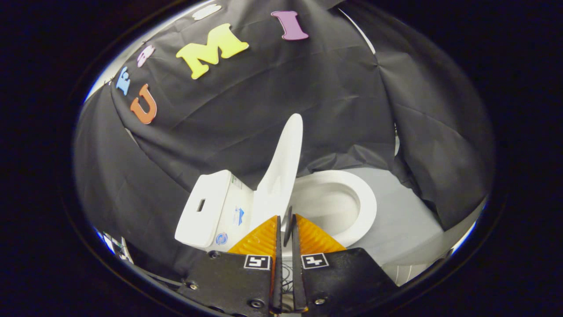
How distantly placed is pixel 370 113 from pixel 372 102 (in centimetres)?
9.6

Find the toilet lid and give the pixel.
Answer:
(282, 172)

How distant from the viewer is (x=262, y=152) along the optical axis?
1.110 meters

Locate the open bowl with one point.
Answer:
(329, 207)

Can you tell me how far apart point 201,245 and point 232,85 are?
89.9 cm

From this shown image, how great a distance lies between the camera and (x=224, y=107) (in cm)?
79.9

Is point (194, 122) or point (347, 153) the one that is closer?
point (194, 122)

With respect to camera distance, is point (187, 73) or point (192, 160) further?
point (192, 160)

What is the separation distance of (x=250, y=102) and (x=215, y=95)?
9.57 inches

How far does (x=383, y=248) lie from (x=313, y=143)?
3.222 ft

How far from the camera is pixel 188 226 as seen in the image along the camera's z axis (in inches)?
13.51

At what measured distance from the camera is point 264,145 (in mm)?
1060

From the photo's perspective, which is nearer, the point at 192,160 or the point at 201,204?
the point at 201,204

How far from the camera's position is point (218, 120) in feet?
2.839

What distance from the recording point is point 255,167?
1.223 m

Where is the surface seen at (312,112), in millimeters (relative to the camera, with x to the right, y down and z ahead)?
(184, -370, 892)

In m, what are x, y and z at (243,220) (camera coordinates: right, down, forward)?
(-0.162, 0.266, 0.484)

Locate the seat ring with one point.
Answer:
(367, 207)

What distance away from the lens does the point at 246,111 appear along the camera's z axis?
2.772 ft

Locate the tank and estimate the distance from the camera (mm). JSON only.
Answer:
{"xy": [237, 215], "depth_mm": 472}

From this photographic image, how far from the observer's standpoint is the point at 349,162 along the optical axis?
1112 millimetres
